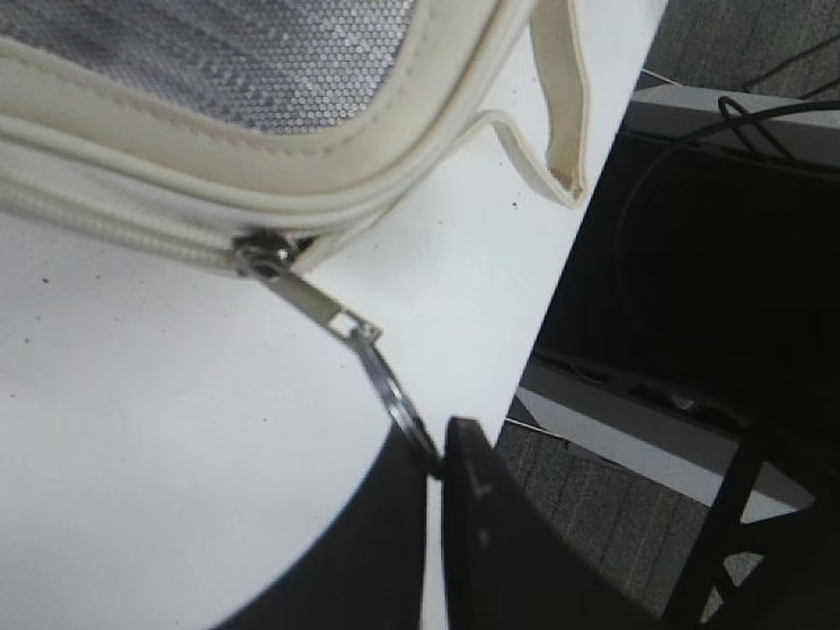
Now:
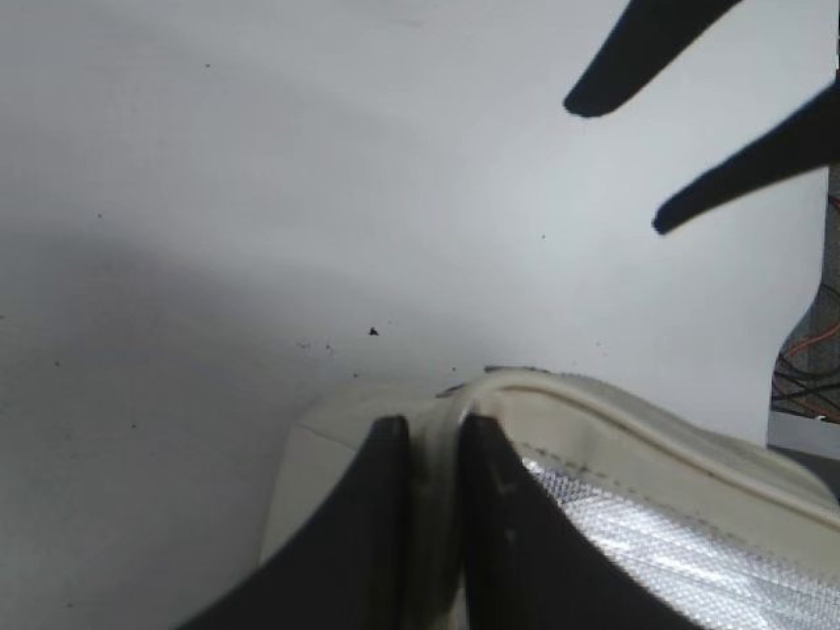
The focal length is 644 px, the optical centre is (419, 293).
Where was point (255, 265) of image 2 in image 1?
out of view
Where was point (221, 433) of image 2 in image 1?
out of view
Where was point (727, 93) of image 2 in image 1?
out of view
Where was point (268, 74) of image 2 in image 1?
out of view
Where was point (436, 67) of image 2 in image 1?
out of view
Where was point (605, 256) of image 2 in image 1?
out of view
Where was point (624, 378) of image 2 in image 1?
out of view
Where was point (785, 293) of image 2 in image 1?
out of view
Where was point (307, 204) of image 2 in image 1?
out of view
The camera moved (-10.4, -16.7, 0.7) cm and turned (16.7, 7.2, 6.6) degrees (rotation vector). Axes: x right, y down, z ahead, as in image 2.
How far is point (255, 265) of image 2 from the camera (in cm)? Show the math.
Match in image 1: out of view, so can't triangulate
Estimated depth ≈ 26.0 cm
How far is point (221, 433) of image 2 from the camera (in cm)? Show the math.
Match in image 1: out of view, so can't triangulate
Estimated depth ≈ 24.6 cm
